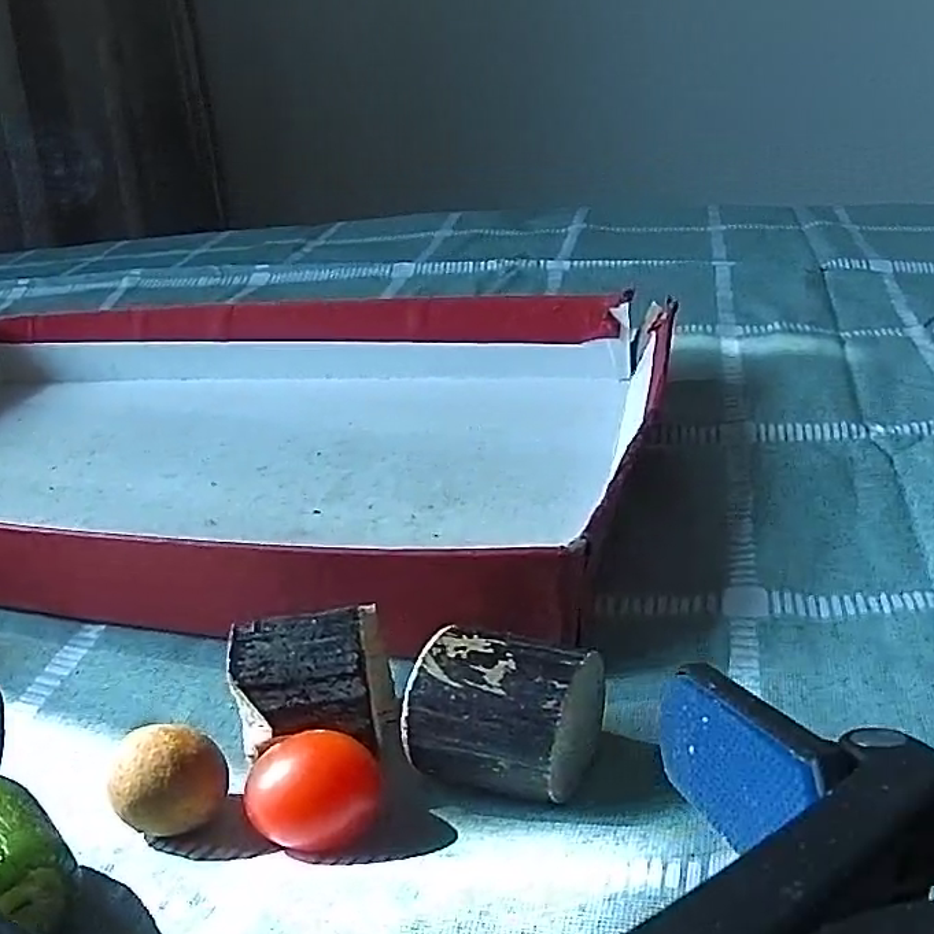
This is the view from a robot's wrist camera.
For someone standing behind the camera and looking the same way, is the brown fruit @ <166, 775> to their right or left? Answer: left
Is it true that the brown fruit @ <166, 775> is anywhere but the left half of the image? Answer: no
